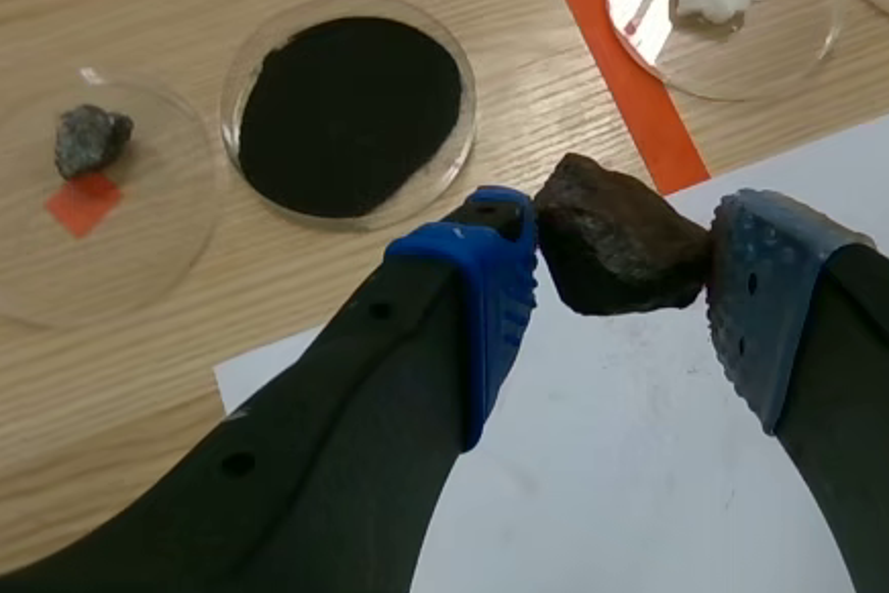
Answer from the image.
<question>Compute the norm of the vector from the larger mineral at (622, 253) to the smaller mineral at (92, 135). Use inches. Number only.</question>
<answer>8.2</answer>
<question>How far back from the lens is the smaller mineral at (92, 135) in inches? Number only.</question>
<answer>10.3</answer>
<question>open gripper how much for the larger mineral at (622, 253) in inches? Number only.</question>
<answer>1.3</answer>
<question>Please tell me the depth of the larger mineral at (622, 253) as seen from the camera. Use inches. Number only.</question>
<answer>5.5</answer>
